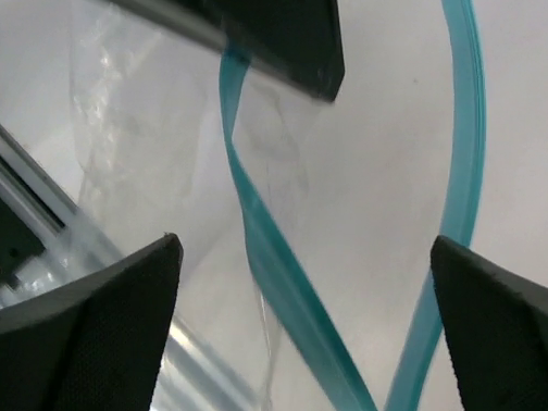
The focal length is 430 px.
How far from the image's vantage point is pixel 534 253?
1.097 feet

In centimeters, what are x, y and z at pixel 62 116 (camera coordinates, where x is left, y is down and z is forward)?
(16.6, -7.1, 34.4)

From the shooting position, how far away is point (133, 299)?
11.0cm

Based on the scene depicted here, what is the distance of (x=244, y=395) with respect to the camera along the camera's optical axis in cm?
32.6

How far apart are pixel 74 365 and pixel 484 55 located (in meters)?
0.380

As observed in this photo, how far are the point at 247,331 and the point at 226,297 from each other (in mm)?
31

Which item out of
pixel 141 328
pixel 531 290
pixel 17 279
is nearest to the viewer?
pixel 531 290

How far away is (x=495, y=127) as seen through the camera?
344 millimetres

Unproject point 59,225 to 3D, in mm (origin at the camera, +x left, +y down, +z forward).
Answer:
(164, 14, 334)

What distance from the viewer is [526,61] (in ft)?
1.144

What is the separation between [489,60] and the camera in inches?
13.75

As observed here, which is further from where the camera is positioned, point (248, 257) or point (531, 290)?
point (248, 257)

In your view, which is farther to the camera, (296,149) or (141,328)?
(296,149)

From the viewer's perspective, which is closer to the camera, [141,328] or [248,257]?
[141,328]

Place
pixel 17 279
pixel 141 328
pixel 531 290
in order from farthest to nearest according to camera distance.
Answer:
pixel 17 279 → pixel 141 328 → pixel 531 290

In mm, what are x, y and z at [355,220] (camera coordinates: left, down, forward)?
(-66, 9, 338)

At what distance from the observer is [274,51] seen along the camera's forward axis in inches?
4.93

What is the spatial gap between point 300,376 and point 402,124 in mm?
220

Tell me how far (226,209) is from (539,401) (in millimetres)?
279

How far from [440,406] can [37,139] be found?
1.250ft

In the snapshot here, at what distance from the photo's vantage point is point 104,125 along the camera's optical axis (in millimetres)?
344

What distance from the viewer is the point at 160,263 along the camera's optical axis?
0.130m

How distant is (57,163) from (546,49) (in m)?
0.418
